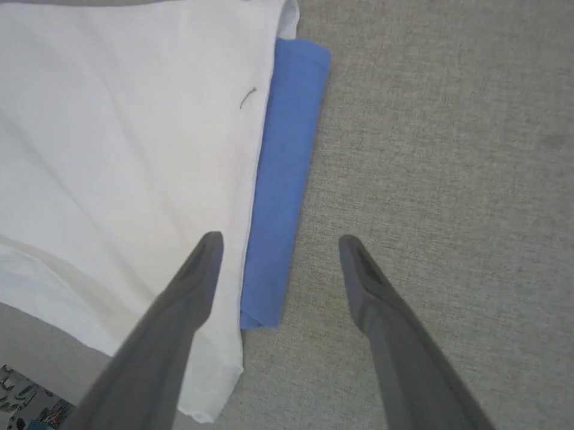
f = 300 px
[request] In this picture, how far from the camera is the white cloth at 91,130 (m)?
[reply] 0.182m
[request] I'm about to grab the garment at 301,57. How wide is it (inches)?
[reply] 0.9in
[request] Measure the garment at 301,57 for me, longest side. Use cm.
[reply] 14.6cm
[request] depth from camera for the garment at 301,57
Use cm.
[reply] 15.1cm
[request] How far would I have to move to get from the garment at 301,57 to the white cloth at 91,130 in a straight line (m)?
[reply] 0.134m
